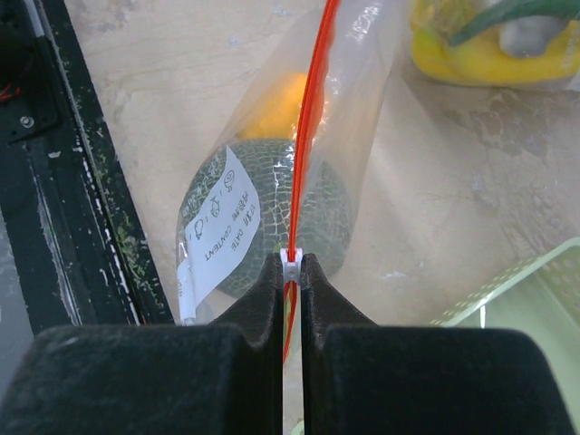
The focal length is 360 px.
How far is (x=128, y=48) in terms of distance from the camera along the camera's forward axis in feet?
1.461

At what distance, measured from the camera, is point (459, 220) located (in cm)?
37.5

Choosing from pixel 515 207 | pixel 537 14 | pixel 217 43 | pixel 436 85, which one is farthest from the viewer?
pixel 217 43

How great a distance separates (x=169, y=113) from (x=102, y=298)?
0.225 m

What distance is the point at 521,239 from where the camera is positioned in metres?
0.367

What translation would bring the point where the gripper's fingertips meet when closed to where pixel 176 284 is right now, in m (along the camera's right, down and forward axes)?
(-0.128, 0.051, 0.235)

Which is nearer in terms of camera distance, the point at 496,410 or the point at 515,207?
the point at 496,410

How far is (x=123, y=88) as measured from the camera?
436 mm

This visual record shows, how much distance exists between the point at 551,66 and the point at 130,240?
46.6 centimetres

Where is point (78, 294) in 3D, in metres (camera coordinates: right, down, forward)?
(-0.239, 0.080, 0.386)

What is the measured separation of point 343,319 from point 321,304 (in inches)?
0.42

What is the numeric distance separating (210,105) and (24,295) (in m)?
0.298

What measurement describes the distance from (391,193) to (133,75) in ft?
1.128

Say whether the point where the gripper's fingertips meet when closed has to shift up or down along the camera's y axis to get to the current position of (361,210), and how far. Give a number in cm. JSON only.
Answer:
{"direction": "up", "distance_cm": 2.8}

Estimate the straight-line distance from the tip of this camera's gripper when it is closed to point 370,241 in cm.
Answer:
24.2

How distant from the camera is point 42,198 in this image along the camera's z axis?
41.0cm

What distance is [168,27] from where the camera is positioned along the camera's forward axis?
44.6 cm

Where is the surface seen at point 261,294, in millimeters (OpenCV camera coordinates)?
(-9, 20, 98)

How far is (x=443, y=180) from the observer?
1.259ft

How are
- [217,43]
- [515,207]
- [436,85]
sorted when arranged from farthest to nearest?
[217,43] > [436,85] > [515,207]

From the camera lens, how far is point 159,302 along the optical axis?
38.6 centimetres

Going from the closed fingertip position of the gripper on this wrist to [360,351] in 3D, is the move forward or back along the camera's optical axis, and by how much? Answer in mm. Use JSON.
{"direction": "back", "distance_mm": 117}

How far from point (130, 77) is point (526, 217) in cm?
48.7

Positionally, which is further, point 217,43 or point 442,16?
point 217,43

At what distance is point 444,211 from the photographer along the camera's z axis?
1.240 feet

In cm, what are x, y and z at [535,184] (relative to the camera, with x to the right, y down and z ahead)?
(25.5, -4.0, 37.6)

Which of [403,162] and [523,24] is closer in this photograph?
[523,24]
